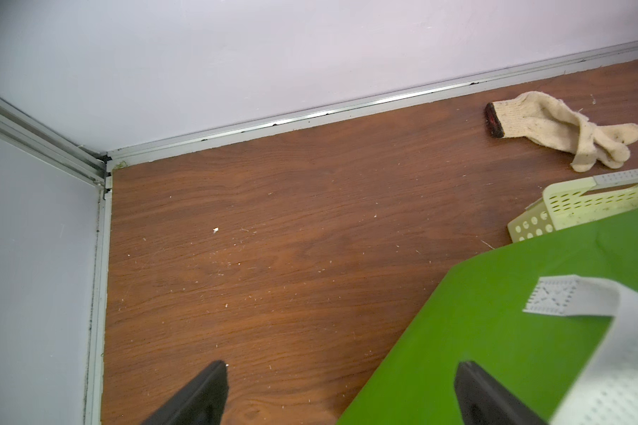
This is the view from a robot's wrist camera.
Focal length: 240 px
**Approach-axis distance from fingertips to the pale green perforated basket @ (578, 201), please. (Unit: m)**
0.23 metres

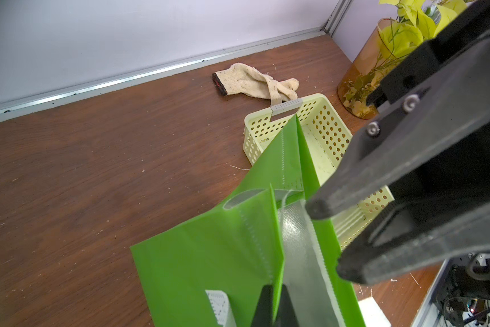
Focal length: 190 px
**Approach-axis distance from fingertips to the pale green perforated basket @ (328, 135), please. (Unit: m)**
0.39 metres

